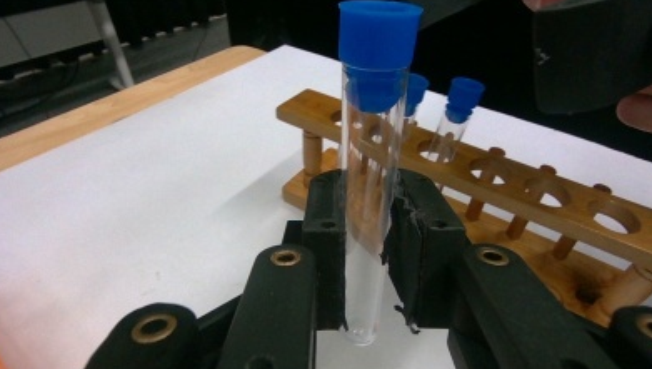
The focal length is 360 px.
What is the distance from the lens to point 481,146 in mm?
364

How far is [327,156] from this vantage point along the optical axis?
0.316 m

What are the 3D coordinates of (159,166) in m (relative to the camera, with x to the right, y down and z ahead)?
(-0.149, -0.016, 0.325)

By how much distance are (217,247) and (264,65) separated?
1.009ft

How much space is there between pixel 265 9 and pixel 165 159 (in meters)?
1.120

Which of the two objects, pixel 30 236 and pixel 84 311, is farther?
pixel 30 236

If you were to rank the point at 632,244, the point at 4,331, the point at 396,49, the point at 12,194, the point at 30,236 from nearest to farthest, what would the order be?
the point at 396,49, the point at 632,244, the point at 4,331, the point at 30,236, the point at 12,194

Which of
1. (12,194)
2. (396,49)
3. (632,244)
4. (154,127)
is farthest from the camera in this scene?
(154,127)

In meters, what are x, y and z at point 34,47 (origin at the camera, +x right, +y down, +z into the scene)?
(-1.105, -0.519, 1.386)

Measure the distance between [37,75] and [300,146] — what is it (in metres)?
2.012

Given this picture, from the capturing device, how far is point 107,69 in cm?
183.8

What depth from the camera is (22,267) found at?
24.2 centimetres

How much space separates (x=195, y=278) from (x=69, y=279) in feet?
0.268

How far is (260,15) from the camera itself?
1.310 metres

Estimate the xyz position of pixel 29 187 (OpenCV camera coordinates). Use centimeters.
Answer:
(-24.5, 0.3, 30.0)

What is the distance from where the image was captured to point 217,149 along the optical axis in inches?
13.63

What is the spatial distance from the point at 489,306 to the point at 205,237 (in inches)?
9.38

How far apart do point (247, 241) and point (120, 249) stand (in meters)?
0.088

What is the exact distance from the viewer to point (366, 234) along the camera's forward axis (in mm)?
84

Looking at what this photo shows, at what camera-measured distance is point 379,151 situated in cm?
7.2

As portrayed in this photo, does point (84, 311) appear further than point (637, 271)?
Yes

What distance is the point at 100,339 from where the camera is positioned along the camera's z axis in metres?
0.207

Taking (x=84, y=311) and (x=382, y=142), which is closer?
(x=382, y=142)
